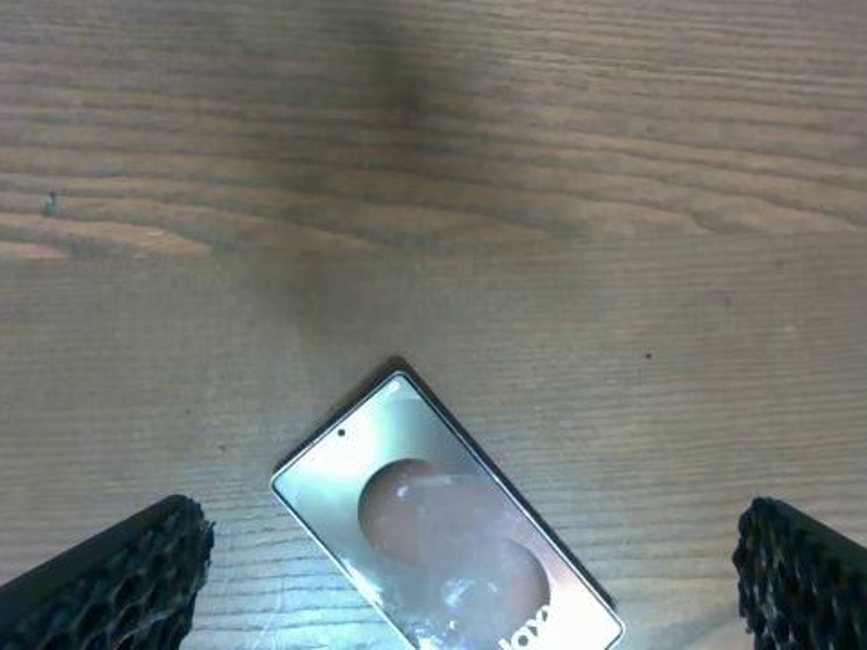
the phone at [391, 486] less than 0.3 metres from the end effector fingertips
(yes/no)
Yes.

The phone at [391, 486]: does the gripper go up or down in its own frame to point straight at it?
Down.

